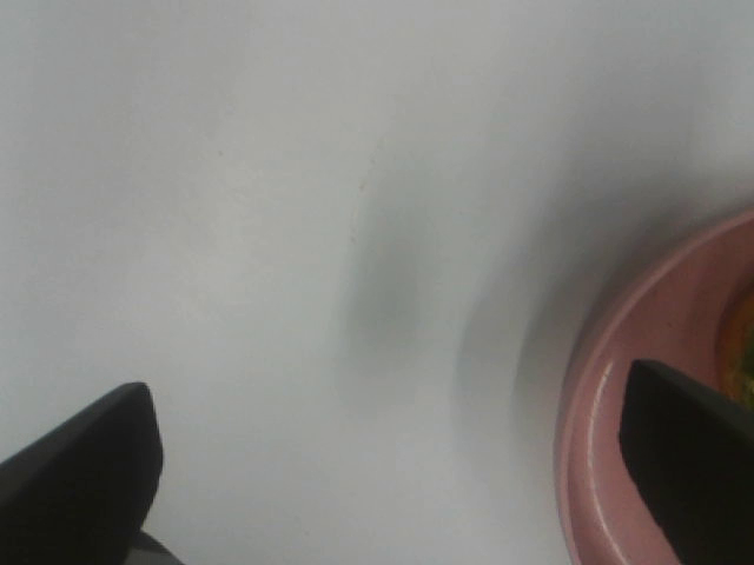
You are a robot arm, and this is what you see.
Looking at this frame, how far are the fingertips from the plate at x=661, y=296, in cm?
approx 15.9 cm
